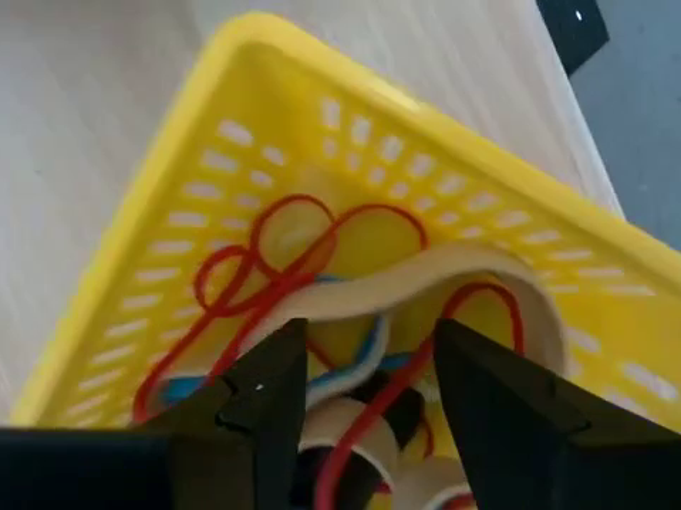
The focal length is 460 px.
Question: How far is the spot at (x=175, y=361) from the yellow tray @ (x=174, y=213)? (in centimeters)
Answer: 5.7 centimeters

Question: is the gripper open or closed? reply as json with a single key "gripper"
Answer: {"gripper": "open"}

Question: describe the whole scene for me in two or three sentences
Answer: a yellow plastic basket with slotted sides sits on a pale wooden surface, holding a tangle of red cord, some blue and whitish strands, and a curved beige strip. there are also some round, cream-rimmed things with dark insides near the bottom. two black gripper fingers reach in from the lower edge, and a grey area shows at the top right.

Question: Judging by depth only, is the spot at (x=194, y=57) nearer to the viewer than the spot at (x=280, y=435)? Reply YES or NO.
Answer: NO

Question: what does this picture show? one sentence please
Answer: a black two-fingered gripper over a yellow slotted basket that holds red cord and other loose, bendy-looking items.

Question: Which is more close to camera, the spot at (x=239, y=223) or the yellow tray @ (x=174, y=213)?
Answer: the yellow tray @ (x=174, y=213)

